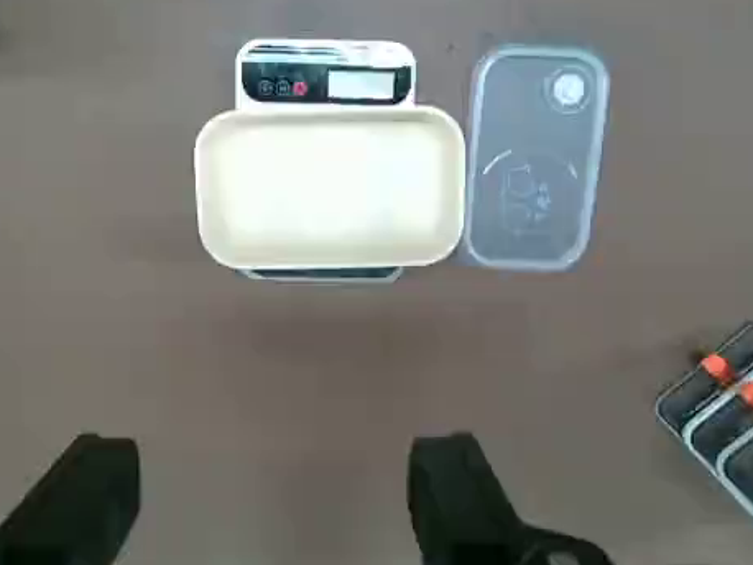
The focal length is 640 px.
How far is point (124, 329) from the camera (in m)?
0.596
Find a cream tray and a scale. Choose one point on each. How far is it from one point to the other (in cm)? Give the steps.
Cream tray: pixel (331, 181), depth ≈ 51.9 cm
Scale: pixel (327, 86), depth ≈ 52.7 cm
Offset in the image plane ≈ 8.0 cm
Depth offset = 52.7 − 51.9 = 0.8 cm
Total distance = √(offset in the image plane² + depth offset²) = √(8.0² + 0.8²) = 8.0 cm
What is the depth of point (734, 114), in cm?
54.2
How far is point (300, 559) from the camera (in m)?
0.646
